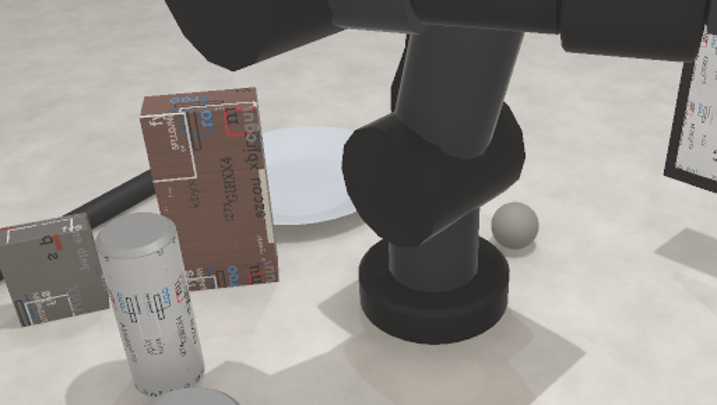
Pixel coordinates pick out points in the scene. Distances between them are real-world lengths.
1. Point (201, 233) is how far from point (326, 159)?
24.2 centimetres
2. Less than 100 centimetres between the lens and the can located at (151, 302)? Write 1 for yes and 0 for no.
1
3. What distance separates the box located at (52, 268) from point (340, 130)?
36.2 centimetres
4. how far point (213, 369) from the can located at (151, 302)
10.0 centimetres
